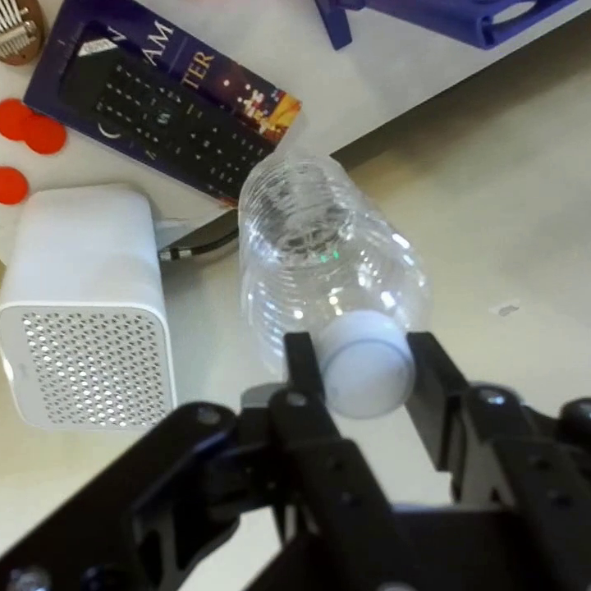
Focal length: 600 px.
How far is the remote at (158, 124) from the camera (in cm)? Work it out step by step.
Real size ≈ 5.5 cm
Edges: (143, 148), (183, 86)
Size in the image = sqrt((183 - 143)^2 + (148 - 86)^2) = 74 px
Depth = focal length * real size / size in the image = 600 * 5.5 / 74 = 44.6 cm
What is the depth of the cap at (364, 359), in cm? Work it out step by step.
Real size ≈ 2.9 cm
Edges: (354, 311), (377, 415)
Size in the image = sqrt((377 - 354)^2 + (415 - 311)^2) = 107 px
Depth = focal length * real size / size in the image = 600 * 2.9 / 107 = 16.3 cm
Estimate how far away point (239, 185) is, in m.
0.488
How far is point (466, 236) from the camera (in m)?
0.477
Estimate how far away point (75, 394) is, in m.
0.383
